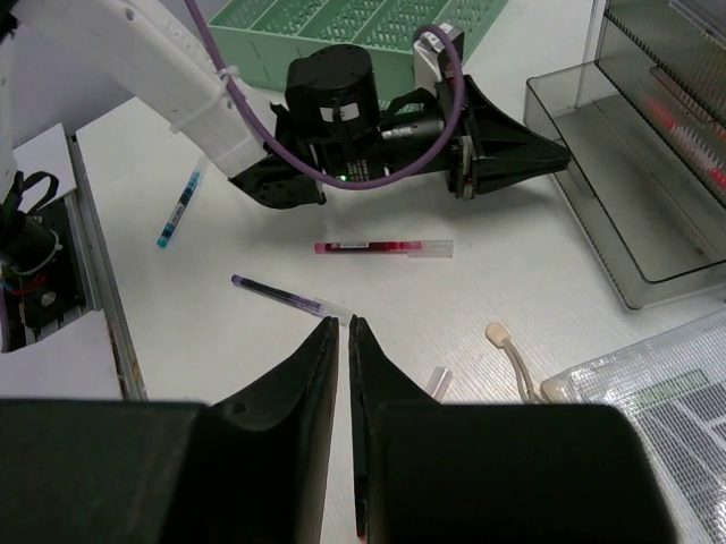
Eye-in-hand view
**Question:** Name the side of the pink pen @ (424, 248) where the purple pen @ (315, 306) is, left or right. Format: JSON
**Answer:** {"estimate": "left"}

**Question:** To bring the purple pen @ (315, 306) toward the pink pen @ (424, 248), should the gripper drag it rightward in the image? Format: JSON
**Answer:** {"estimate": "yes"}

